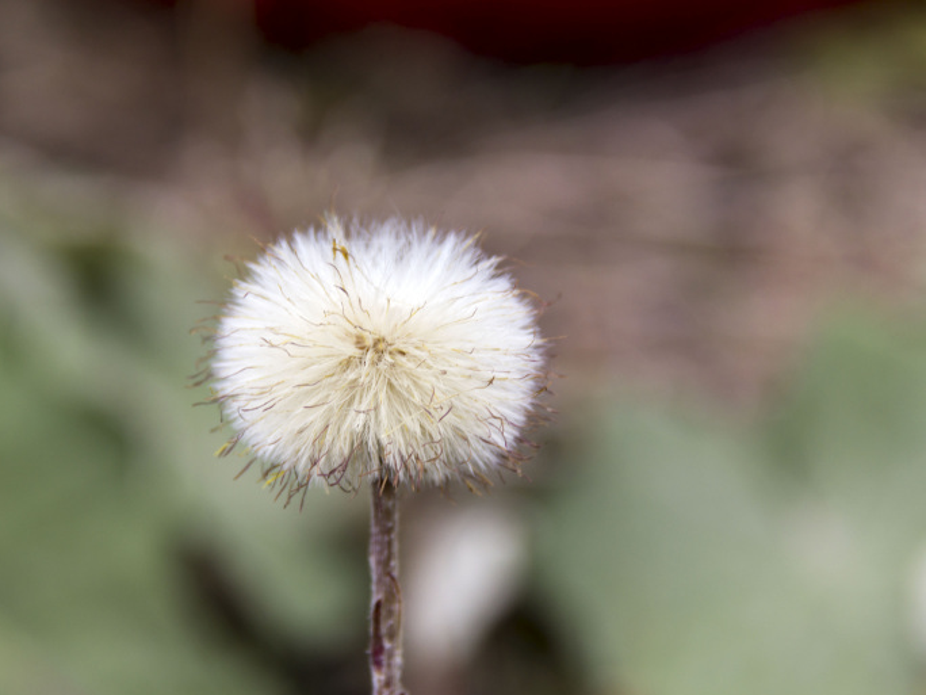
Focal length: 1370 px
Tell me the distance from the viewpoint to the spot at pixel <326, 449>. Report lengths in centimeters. 14.0
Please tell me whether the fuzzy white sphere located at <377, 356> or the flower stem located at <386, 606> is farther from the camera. fuzzy white sphere
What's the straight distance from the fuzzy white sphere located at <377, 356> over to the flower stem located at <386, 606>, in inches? 1.3
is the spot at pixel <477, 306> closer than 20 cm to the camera yep
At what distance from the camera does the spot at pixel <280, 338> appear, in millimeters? 151
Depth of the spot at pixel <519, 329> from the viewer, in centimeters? 15.1
